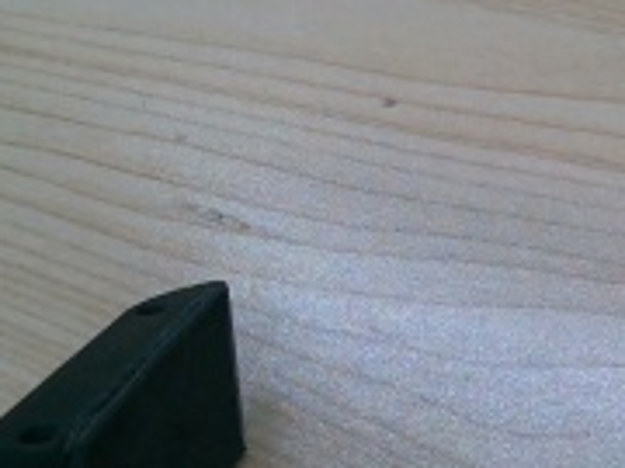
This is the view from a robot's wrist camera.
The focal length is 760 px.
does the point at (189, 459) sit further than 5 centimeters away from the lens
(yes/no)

Yes

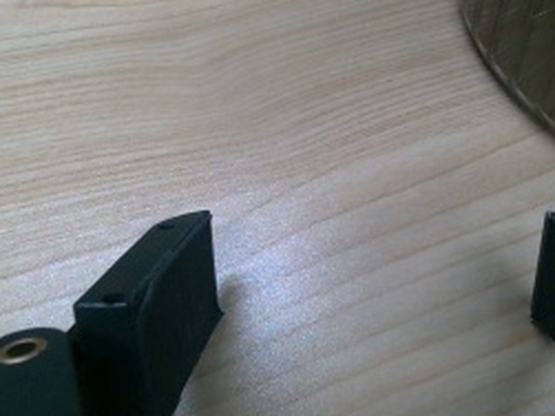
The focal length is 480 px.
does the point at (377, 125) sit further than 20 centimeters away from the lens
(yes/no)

No

